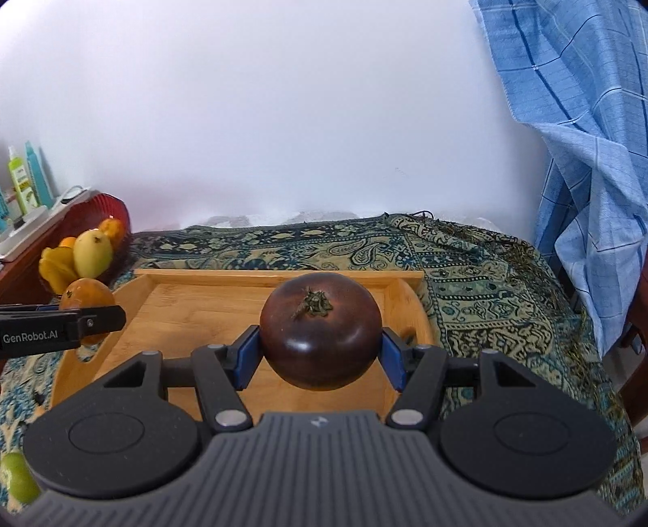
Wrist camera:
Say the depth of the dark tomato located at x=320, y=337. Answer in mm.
Around 115 mm

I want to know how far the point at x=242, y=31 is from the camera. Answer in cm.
Around 38.9 cm

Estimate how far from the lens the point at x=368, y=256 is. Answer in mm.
Around 393 mm

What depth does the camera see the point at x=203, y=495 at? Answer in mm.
Around 34 mm

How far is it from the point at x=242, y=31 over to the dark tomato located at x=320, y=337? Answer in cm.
Around 50.9 cm

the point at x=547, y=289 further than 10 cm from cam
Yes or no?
Yes

